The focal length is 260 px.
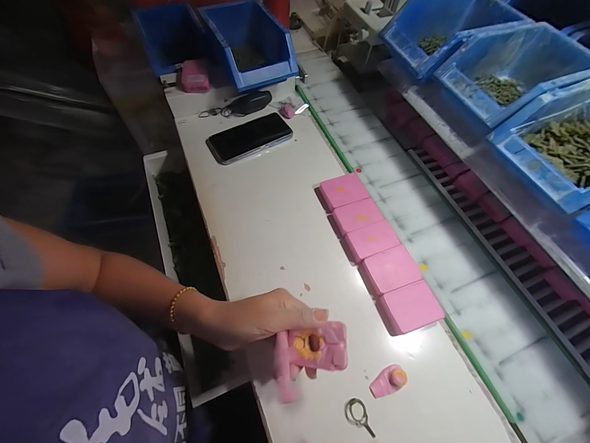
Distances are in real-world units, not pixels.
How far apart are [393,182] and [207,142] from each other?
1.118 ft

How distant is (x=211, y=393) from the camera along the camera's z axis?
33.8cm

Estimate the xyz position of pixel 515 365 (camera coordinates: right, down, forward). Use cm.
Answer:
(27.7, 18.0, 32.4)

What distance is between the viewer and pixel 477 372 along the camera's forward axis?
1.064 ft

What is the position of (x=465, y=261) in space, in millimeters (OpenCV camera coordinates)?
(257, 59, 389)

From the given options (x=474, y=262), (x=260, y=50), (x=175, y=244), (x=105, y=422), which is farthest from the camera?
(x=260, y=50)

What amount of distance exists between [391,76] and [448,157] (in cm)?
17.4

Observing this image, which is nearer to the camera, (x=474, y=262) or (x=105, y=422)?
(x=105, y=422)

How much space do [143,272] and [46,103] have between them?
885 mm

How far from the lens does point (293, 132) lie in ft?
1.619

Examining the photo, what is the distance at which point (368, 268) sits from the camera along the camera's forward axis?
36.7 centimetres

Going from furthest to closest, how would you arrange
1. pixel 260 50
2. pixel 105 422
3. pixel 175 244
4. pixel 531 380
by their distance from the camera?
pixel 260 50 > pixel 175 244 > pixel 531 380 > pixel 105 422

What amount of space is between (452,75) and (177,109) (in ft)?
1.524

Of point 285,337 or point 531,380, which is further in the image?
point 531,380

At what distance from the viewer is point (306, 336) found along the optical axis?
27.8 cm

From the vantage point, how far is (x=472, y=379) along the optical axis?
0.323 meters

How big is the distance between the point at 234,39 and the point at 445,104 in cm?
42.7

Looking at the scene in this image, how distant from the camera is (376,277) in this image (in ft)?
1.176

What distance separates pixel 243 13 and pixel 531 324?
0.688 m

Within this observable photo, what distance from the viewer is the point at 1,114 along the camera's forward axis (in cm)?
84.3

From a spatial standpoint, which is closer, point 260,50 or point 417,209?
point 417,209

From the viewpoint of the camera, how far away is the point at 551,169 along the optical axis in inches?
11.33

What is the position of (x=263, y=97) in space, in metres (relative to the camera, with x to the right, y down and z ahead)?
(-0.061, -0.238, 0.497)
